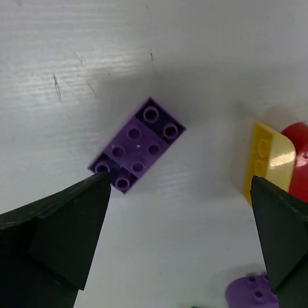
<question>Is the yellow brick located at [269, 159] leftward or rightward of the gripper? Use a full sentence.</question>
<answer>The side of the gripper that the yellow brick located at [269, 159] is on is the right.</answer>
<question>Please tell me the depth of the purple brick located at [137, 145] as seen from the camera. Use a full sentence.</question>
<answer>From the viewpoint of this photo, the purple brick located at [137, 145] is 17 cm away.</answer>
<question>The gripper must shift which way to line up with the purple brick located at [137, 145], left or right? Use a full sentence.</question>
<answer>To center on the purple brick located at [137, 145], the arm must translate left.</answer>
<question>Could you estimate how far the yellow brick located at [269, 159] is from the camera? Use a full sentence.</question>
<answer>Relative to the camera, the yellow brick located at [269, 159] sits at a depth of 17 cm.</answer>
